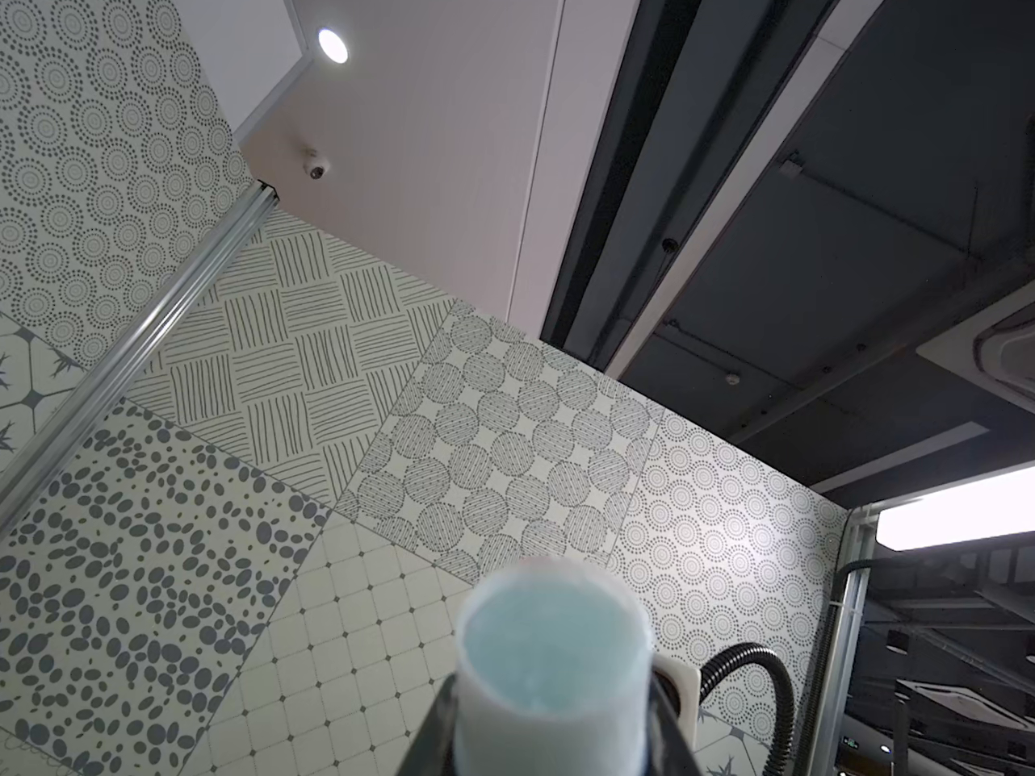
**Jaw opening for the pale blue glue?**
1.7 cm

**i need the depth for the pale blue glue**
6.6 cm

